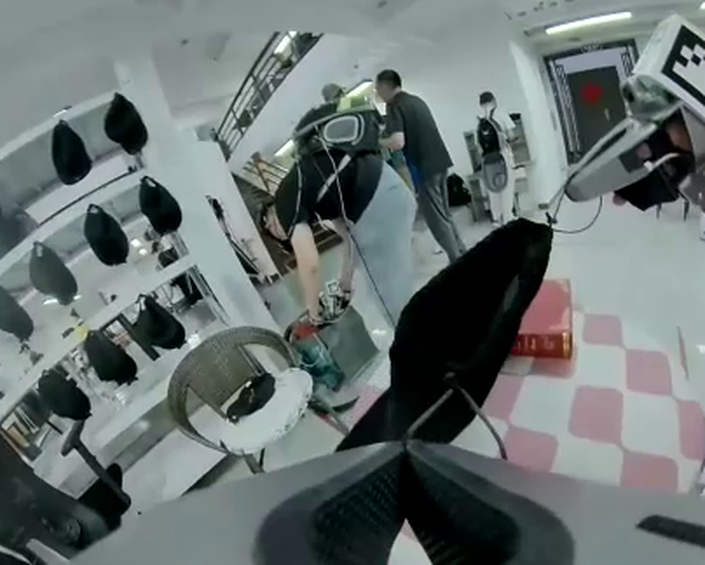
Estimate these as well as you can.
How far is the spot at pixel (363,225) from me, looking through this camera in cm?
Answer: ~113 cm
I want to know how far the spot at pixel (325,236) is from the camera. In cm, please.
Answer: ~456 cm
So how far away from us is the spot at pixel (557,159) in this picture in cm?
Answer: ~354 cm
